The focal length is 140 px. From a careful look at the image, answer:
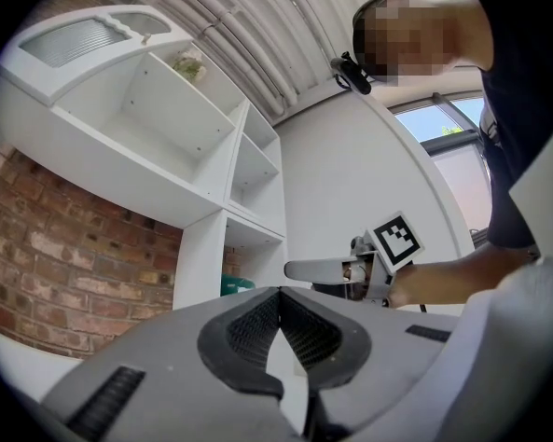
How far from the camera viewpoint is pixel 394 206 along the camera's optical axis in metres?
0.648

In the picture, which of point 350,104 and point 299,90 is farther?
point 299,90

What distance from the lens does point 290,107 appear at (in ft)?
4.347

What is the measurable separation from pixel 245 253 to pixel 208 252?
0.320m

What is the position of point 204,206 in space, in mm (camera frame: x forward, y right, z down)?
(314, -171, -33)

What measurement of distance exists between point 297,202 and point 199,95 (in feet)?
2.805

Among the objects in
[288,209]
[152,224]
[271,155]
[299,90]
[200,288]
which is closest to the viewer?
[200,288]

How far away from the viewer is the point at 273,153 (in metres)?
0.777

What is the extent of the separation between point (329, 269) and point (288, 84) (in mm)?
2004

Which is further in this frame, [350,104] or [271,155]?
[350,104]

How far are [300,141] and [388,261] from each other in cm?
139.1

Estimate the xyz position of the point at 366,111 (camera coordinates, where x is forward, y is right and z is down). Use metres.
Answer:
(0.932, 0.812, -0.987)

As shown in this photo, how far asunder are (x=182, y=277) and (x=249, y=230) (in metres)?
0.240

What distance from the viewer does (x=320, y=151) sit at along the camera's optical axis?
1.069 meters

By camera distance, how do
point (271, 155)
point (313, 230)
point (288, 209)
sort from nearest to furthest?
1. point (271, 155)
2. point (313, 230)
3. point (288, 209)

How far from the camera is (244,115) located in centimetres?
52.4

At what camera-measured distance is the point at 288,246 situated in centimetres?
94.8

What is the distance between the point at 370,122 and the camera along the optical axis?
2.870 feet

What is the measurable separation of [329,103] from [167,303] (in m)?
2.051

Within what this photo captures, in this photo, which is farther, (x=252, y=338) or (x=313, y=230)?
(x=313, y=230)

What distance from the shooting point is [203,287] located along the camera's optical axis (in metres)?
0.278

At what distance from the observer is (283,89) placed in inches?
38.72

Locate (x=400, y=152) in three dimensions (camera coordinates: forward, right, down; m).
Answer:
(0.688, 0.827, -0.448)
